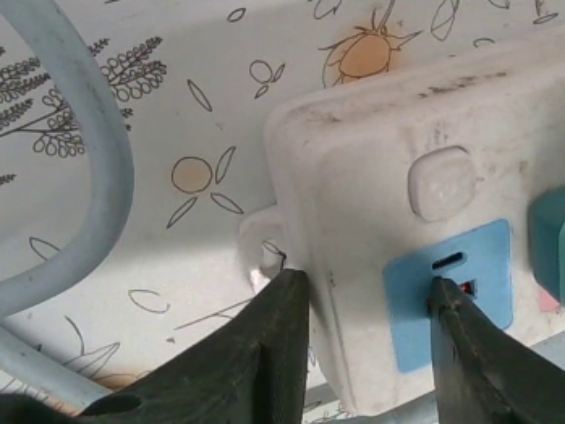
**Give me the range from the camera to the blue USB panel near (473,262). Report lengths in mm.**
Its depth is about 145 millimetres.

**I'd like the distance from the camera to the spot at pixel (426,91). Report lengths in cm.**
I'd estimate 13.2 centimetres.

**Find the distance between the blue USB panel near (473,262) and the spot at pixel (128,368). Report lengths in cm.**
Estimated: 9.0 centimetres.

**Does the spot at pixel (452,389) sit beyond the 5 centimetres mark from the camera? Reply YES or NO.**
YES

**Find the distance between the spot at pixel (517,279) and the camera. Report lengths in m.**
It's about 0.152 metres away.

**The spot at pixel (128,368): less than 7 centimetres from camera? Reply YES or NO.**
NO

